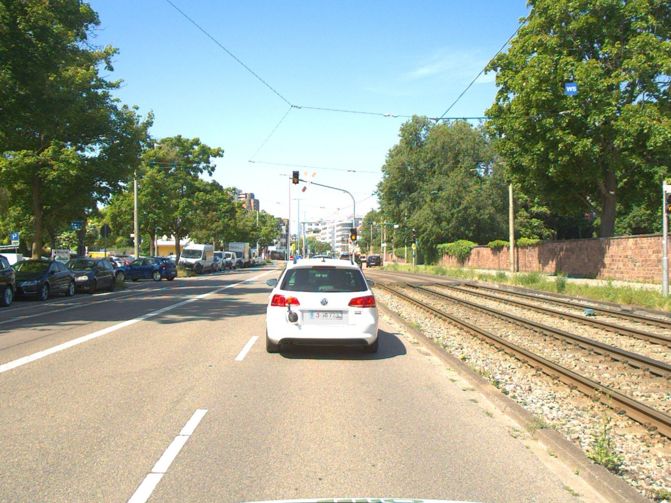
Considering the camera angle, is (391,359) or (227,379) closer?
(227,379)

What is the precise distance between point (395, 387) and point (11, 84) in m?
19.3

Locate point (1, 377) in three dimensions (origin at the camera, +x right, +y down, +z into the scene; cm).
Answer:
(-412, 148, 833)

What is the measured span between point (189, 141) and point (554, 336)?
173ft

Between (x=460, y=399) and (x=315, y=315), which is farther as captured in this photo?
(x=315, y=315)

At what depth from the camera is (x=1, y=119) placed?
23079 mm

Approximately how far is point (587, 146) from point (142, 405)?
30501 mm

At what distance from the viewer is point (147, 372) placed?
29.0 feet

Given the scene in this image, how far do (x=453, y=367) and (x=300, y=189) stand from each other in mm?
32951

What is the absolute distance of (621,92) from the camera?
33.7 metres

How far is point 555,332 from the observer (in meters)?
13.4

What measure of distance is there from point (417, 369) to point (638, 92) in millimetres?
26369

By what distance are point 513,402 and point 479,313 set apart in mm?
12101

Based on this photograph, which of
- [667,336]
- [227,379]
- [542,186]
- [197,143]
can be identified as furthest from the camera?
[197,143]

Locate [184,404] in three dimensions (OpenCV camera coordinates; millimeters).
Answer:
(-1528, 1476, 6841)

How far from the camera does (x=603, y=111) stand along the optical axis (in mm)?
30332

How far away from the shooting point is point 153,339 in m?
12.2

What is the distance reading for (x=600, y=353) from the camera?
11.0m

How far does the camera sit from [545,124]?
1248 inches

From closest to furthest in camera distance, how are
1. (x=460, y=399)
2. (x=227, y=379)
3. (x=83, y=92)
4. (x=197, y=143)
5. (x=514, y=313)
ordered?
(x=460, y=399), (x=227, y=379), (x=514, y=313), (x=83, y=92), (x=197, y=143)

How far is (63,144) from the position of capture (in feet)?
101

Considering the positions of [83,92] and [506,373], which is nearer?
[506,373]

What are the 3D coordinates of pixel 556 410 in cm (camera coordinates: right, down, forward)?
(216, 148, 662)
